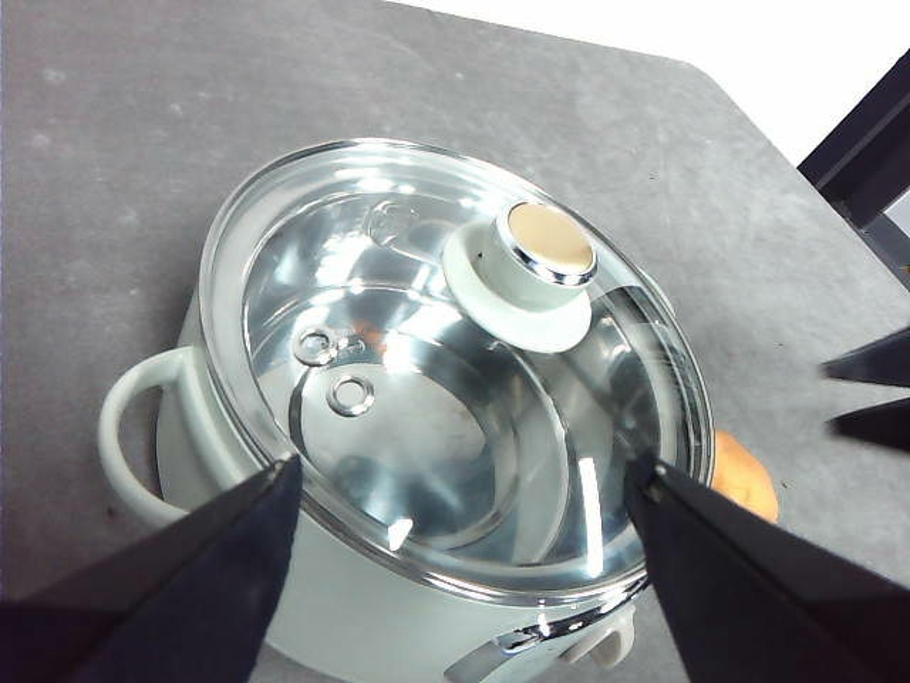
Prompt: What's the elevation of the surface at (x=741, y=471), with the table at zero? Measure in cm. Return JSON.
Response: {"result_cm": 7}

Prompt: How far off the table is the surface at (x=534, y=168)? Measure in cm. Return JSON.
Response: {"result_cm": 0}

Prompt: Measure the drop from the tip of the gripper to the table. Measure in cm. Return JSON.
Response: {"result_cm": 22}

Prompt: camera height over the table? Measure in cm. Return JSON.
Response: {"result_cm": 33}

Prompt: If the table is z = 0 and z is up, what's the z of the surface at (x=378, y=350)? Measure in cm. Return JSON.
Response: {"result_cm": 4}

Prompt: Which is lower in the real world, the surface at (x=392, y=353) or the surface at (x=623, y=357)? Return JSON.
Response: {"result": "surface at (x=392, y=353)"}

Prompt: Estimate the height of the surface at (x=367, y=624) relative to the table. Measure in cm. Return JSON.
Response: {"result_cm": 9}

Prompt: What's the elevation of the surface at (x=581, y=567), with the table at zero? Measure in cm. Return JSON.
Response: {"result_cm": 13}

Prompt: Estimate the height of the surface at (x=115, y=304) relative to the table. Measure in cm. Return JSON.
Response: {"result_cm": 0}

